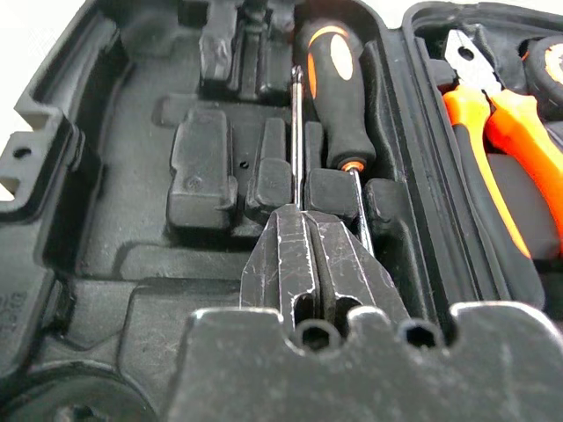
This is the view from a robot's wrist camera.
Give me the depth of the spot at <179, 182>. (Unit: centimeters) Around 11.8cm.
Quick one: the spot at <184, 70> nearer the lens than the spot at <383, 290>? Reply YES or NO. NO
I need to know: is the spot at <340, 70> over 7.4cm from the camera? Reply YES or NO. YES
